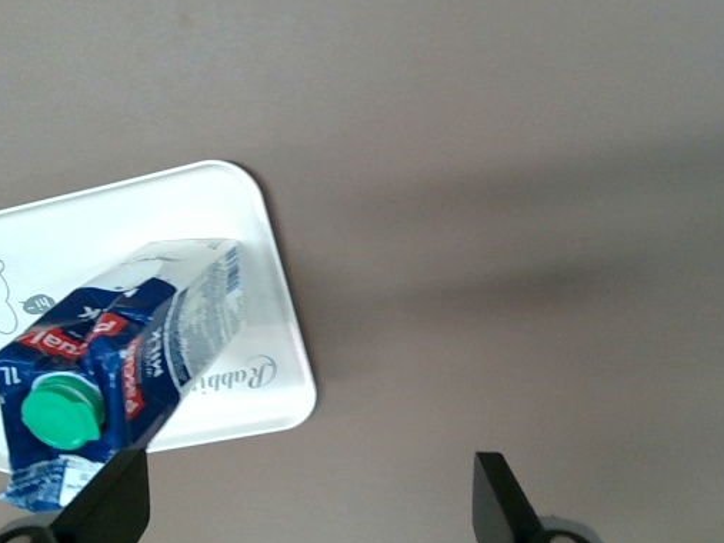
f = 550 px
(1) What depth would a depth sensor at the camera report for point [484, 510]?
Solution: 5.4 inches.
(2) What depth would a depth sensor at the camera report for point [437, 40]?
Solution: 14.3 inches.
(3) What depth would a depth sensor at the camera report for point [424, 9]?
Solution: 14.1 inches.
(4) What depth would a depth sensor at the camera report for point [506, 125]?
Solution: 14.9 inches.
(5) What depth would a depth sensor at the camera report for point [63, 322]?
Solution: 11.0 inches.
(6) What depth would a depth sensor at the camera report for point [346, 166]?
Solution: 15.4 inches.
